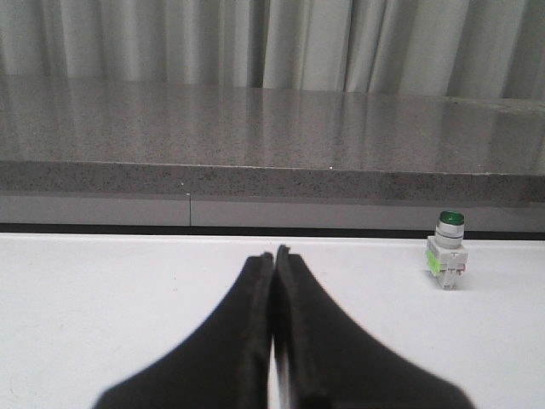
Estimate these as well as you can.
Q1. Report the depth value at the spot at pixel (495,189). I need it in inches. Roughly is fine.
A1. 21

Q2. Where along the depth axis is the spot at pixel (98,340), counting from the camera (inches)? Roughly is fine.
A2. 14

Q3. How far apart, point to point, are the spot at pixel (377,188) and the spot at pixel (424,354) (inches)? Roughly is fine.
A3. 8

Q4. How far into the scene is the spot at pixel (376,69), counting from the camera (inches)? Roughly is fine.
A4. 43

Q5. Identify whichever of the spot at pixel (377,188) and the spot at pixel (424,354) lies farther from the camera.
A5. spot at pixel (377,188)

